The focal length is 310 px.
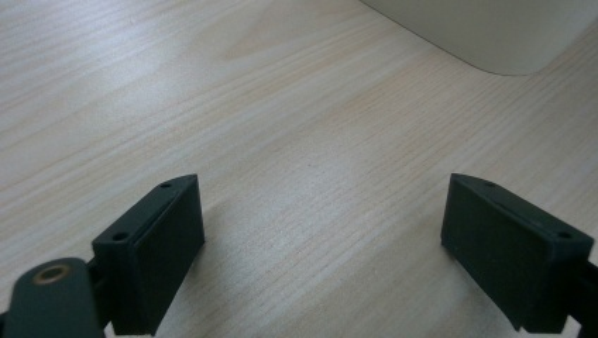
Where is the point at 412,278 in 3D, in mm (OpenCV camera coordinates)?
(36, 34, 94)

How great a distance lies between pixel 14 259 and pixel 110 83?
0.251 feet

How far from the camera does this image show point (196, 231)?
3.30 inches

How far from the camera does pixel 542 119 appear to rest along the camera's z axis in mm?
126

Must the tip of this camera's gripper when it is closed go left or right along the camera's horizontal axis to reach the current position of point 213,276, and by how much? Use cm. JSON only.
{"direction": "left", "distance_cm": 3.7}

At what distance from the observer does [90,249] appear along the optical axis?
0.097 m

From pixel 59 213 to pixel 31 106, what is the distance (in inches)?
2.21

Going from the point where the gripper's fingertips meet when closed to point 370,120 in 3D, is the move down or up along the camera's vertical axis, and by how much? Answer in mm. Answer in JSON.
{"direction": "up", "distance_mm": 26}

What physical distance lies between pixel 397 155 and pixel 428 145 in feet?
0.045

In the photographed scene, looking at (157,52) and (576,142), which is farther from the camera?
(157,52)

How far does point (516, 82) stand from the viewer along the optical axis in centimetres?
13.6

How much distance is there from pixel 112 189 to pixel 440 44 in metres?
0.155

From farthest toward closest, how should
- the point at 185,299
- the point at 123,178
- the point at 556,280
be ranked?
the point at 123,178 > the point at 185,299 > the point at 556,280

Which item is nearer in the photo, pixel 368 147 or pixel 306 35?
pixel 368 147

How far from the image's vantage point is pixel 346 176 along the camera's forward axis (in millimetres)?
112

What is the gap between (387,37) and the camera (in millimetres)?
150

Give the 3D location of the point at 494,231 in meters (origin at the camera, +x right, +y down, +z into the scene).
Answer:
(0.045, 0.014, 0.069)

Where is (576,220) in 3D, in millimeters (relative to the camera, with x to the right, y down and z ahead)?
(96, 18, 104)

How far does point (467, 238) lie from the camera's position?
79 mm

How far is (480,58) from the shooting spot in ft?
0.448

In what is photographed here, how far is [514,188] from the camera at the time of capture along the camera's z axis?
0.110 meters

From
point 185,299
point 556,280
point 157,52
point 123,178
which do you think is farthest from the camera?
point 157,52

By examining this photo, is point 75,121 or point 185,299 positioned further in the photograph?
point 75,121

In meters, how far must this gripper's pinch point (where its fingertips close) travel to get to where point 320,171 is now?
0.006

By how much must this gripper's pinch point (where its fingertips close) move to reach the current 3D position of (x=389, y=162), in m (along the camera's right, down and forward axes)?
(0.024, -0.009, 0.002)

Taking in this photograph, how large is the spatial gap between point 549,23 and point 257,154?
12.2cm

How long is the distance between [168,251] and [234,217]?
0.036 metres
